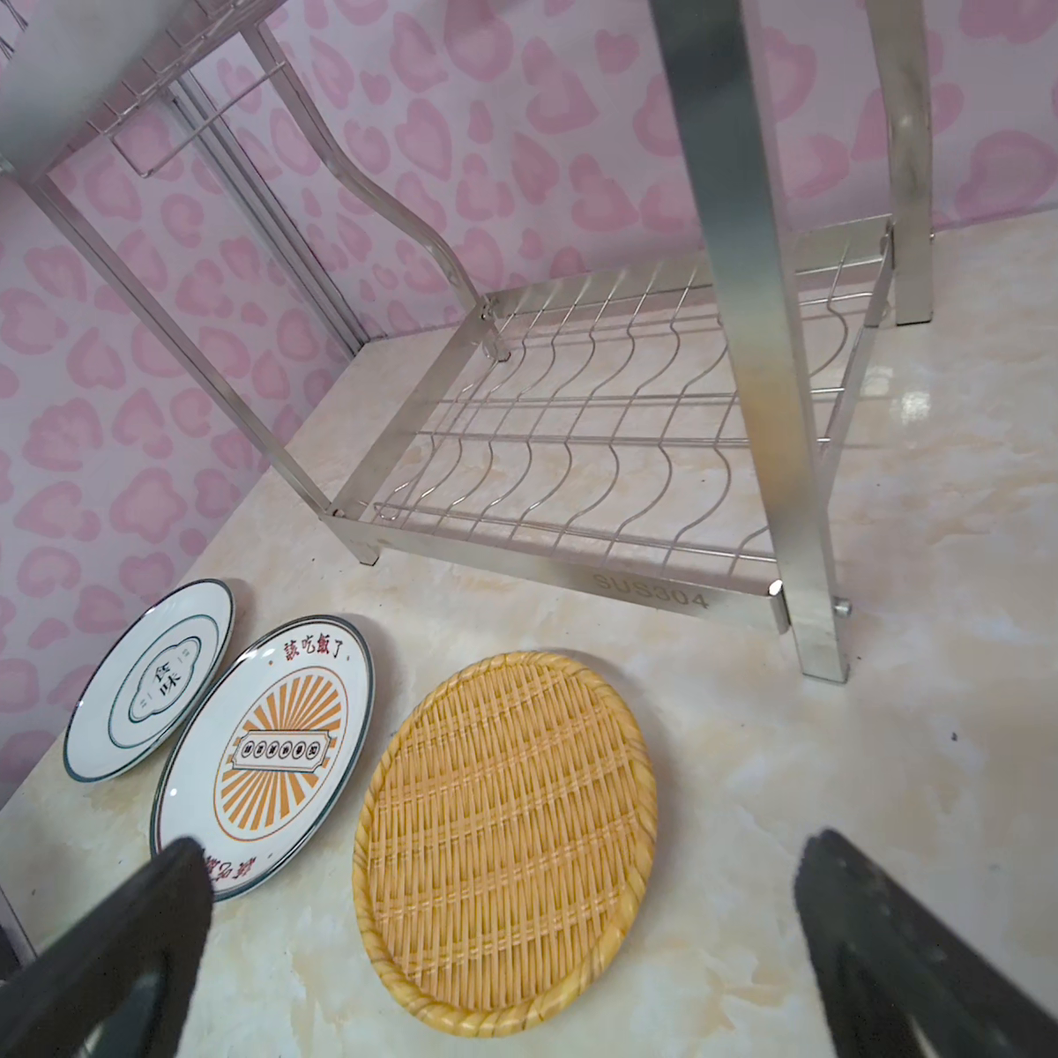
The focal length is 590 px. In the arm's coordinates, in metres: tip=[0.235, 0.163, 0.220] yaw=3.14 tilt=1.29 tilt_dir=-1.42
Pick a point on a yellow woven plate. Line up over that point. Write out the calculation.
Yellow woven plate: pixel (508, 821)
Spot straight below the gripper: (765, 1051)
Gap right in the picture ≈ -0.106 m
Gap up in the picture ≈ 0.095 m
Picture right, in the arm's axes = (cos(yaw), sin(yaw)) = (cos(3.14), sin(3.14)) = (-1.000, 0.002)
Picture up, in the arm's axes = (-sin(yaw), cos(yaw)) = (-0.002, -1.000)
Move = gap right × picture right + gap up × picture up = -0.106 × (-1.000, 0.002) + 0.095 × (-0.002, -1.000) = (0.106, -0.095) m
Target = tip + move = (0.235, 0.163) + (0.106, -0.095) = (0.341, 0.068) m
Length of the move = √(0.106² + (-0.095)²) = 0.142 m
Lined up to begin with (within 0.02 m)? 0.142 ≥ 0.02, so no
